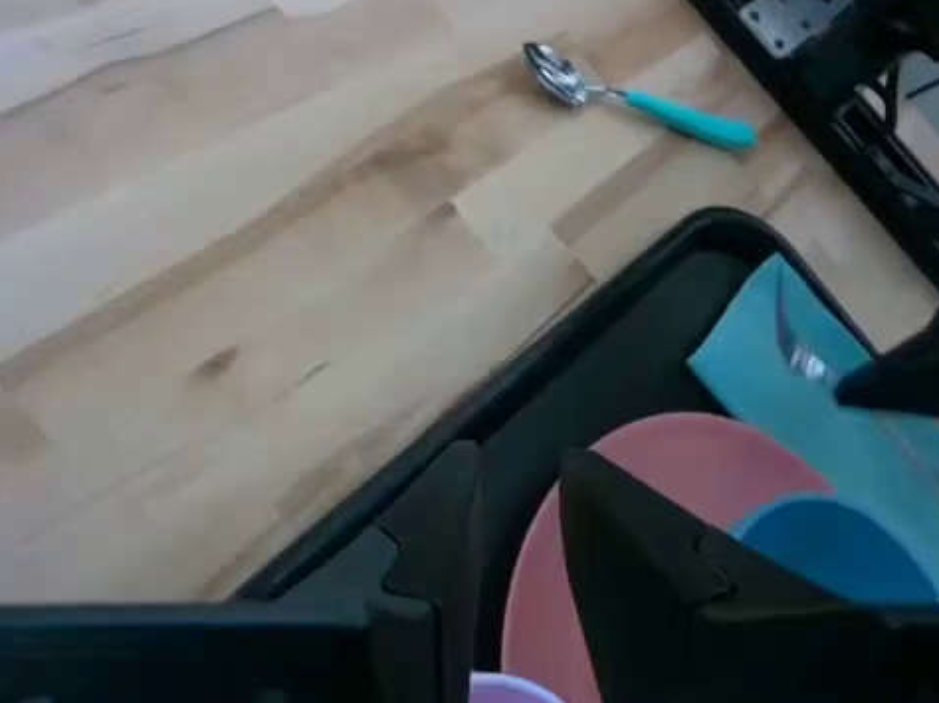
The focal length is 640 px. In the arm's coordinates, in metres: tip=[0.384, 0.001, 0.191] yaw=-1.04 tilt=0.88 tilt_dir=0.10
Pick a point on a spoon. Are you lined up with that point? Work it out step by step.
Spoon: at (636, 100)
Where the gripper would land if it went straight down: (292, 570)
Error right in the picture ≈ 0.193 m
Error up in the picture ≈ 0.310 m
Picture right, in the arm's axes = (cos(yaw), sin(yaw)) = (cos(-1.04), sin(-1.04)) = (0.506, -0.862)
Picture up, in the arm's axes = (-sin(yaw), cos(yaw)) = (0.862, 0.506)
Move = error right × picture right + error up × picture up = 0.193 × (0.506, -0.862) + 0.310 × (0.862, 0.506) = (0.365, -0.010) m
Target = tip + move = (0.384, 0.001) + (0.365, -0.010) = (0.749, -0.009) m
Distance to move = √(0.365² + (-0.010)²) = 0.365 m
Lined up (within 0.02 m)? 0.365 ≥ 0.02, so no
